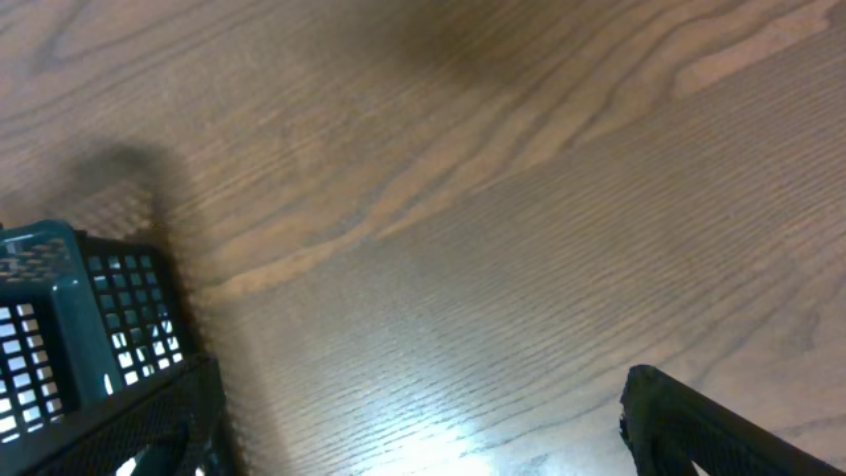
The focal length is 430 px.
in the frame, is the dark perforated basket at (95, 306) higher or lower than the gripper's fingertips higher
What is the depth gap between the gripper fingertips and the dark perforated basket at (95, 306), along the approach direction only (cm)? 13.1 centimetres
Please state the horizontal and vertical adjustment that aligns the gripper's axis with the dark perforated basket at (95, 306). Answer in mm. 185 millimetres left, 66 millimetres down
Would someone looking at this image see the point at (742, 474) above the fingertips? no
